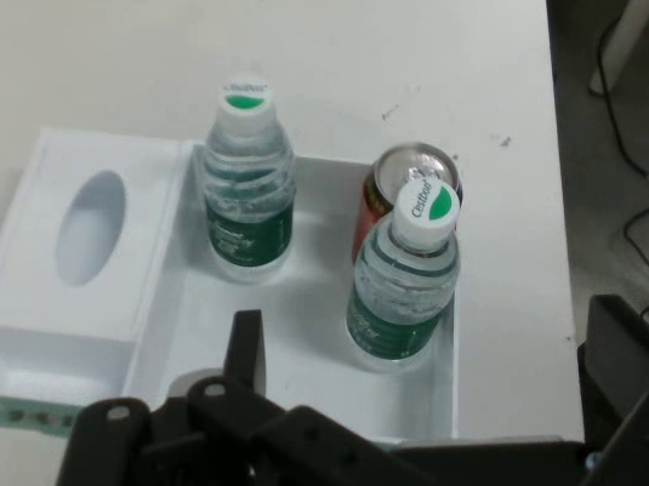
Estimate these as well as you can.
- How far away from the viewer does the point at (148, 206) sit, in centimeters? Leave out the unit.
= 48.8
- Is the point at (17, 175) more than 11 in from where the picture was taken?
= Yes
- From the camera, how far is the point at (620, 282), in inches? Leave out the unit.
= 48.0
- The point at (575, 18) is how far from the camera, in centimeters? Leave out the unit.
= 153.3
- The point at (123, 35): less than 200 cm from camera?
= Yes
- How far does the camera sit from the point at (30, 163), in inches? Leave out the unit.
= 19.6
